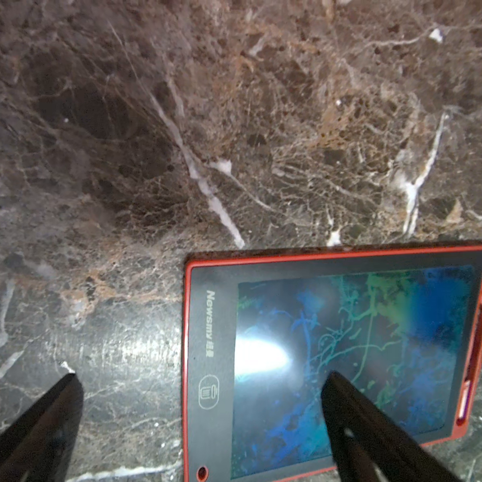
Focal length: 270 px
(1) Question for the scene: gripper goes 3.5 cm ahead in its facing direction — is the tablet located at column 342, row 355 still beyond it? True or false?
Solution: true
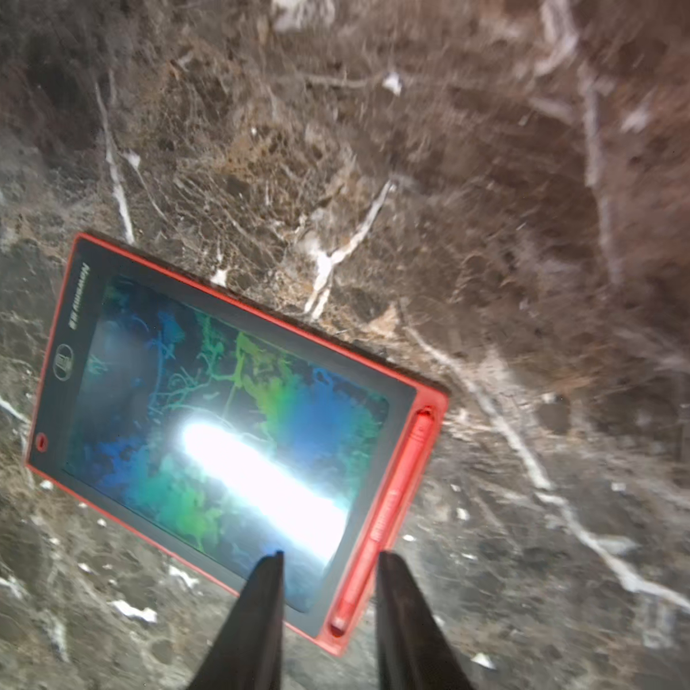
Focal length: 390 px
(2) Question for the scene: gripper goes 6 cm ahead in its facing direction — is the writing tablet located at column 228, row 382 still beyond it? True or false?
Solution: true
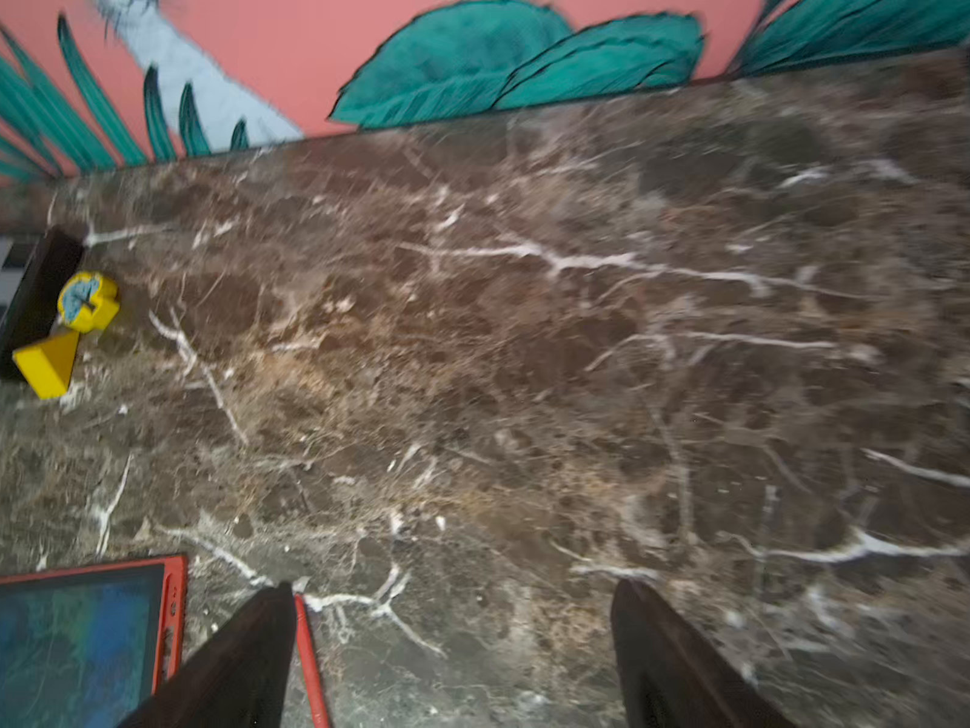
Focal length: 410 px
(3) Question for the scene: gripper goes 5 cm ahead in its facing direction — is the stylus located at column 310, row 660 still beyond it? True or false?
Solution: true
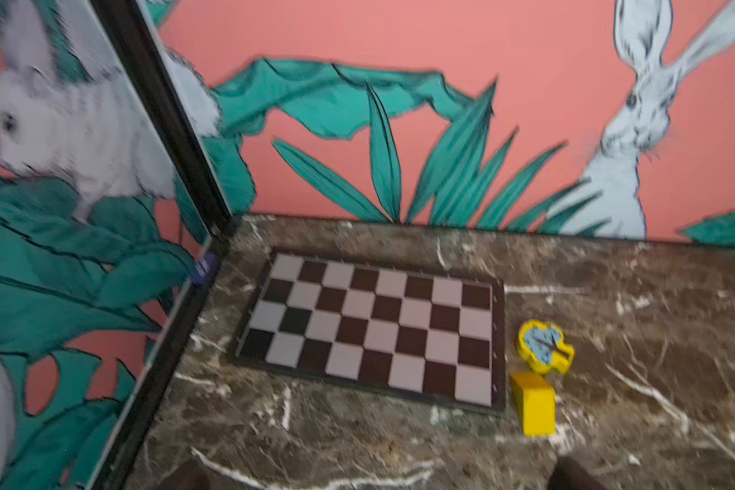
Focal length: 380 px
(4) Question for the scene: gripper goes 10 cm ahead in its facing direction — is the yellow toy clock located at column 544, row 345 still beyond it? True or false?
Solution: true
